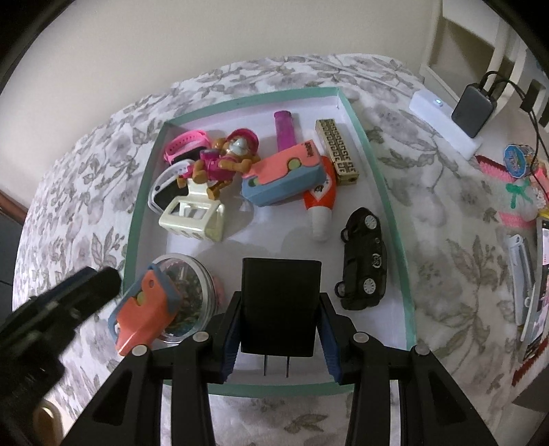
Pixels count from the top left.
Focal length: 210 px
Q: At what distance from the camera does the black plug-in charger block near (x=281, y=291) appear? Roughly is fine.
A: 11 centimetres
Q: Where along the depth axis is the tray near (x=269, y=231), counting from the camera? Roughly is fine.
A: 18 centimetres
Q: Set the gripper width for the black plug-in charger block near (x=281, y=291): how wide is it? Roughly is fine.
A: 4 centimetres
